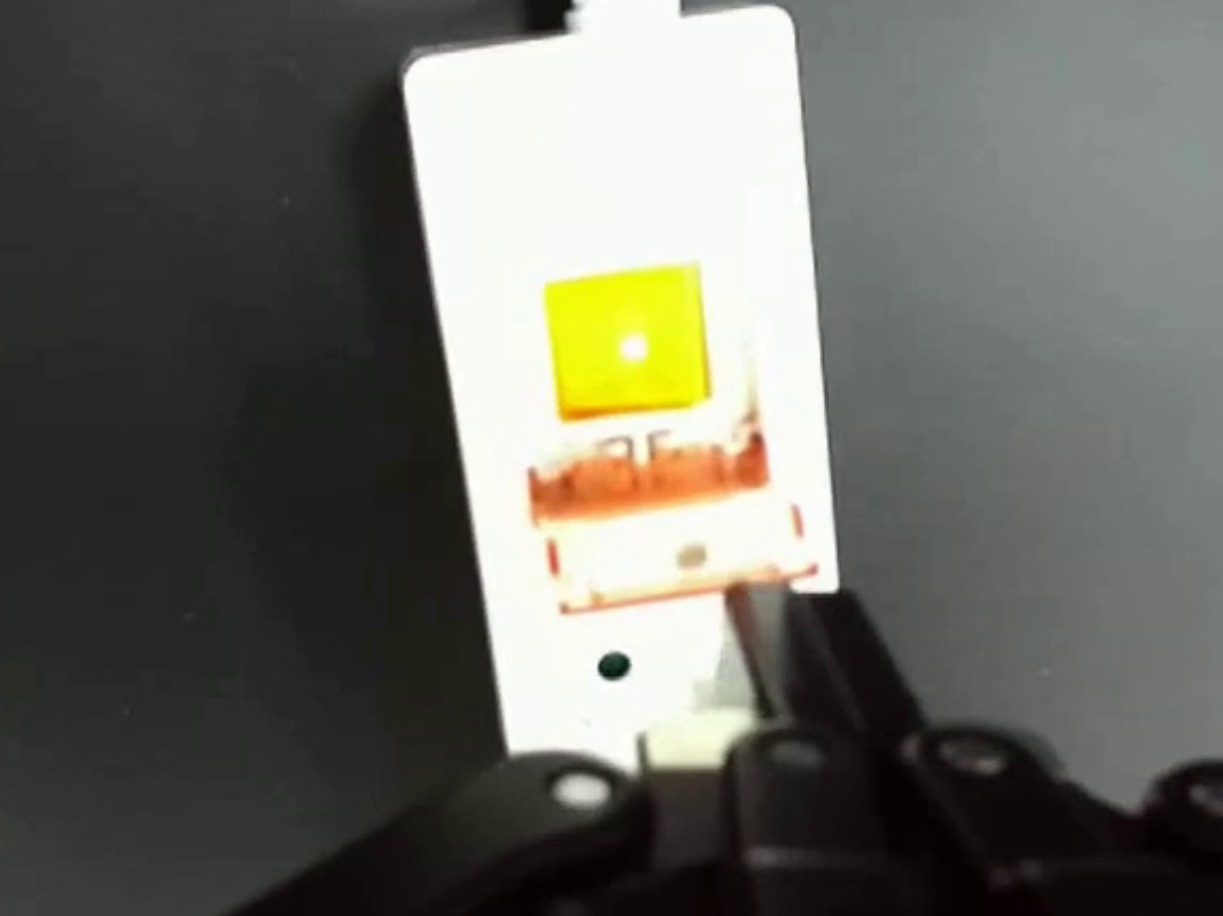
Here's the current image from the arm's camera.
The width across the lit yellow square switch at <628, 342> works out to 21mm.
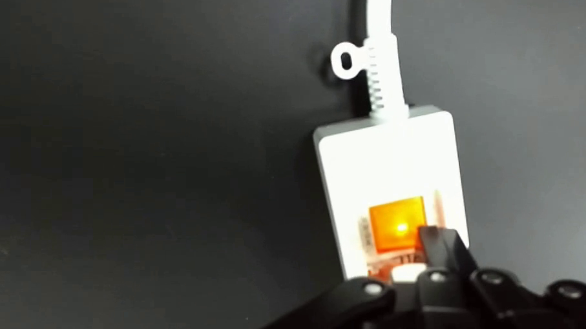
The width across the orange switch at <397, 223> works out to 21mm.
